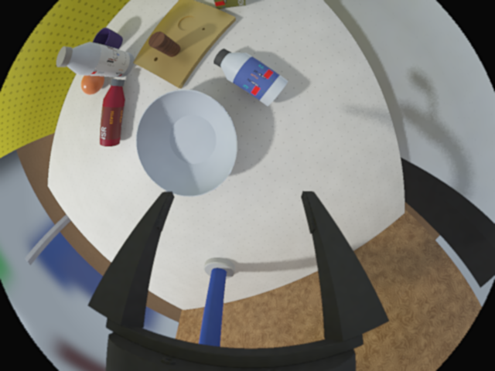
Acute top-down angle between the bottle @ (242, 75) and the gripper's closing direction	36°
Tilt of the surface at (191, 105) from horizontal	40°
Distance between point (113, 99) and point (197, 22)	20 centimeters
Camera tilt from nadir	26°
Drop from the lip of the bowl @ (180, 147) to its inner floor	5 centimeters
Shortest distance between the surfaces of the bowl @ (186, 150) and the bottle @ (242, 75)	4 centimeters
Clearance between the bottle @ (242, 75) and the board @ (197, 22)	3 centimeters
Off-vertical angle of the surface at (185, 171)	52°
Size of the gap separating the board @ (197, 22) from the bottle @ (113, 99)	4 centimeters
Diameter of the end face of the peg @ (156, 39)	3 centimeters
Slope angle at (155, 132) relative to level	44°
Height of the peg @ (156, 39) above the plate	6 centimeters
